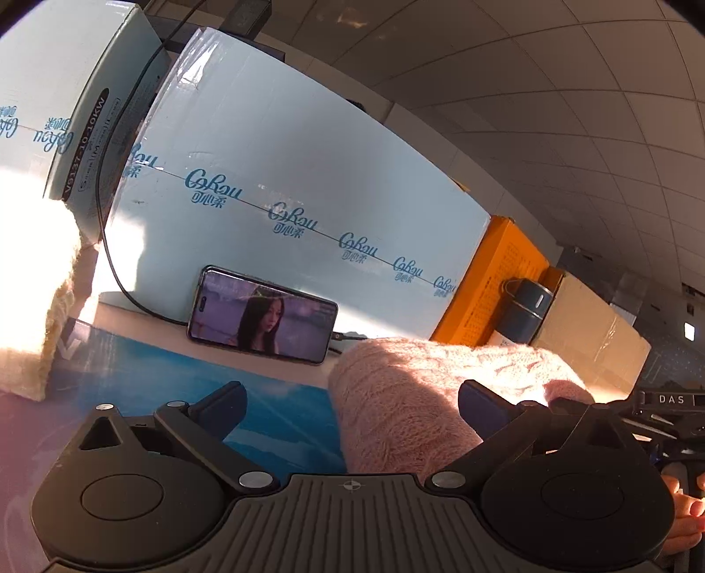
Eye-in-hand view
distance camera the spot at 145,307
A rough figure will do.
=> 28 centimetres.
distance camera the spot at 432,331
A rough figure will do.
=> 51 centimetres.
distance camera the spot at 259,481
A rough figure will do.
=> 6 centimetres.
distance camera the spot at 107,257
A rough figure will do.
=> 24 centimetres.
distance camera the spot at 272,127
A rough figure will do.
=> 27 centimetres.
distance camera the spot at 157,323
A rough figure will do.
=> 28 centimetres.
